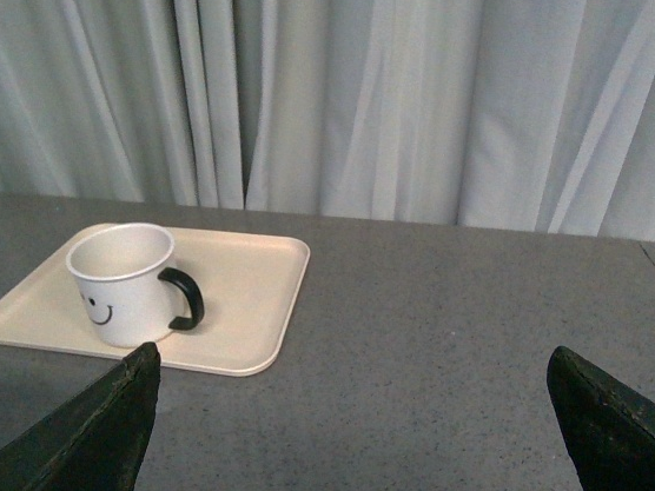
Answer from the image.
The camera depth at the mug at x=125, y=283 is 39 centimeters.
As far as I can tell, pixel x=370, y=428 is 37 centimeters from the camera.
Looking through the camera, pixel x=167, y=211 is about 69 centimeters away.
The depth of pixel x=332, y=331 is 47 centimeters.
Pixel x=470, y=245 lies at roughly 61 centimeters from the camera.
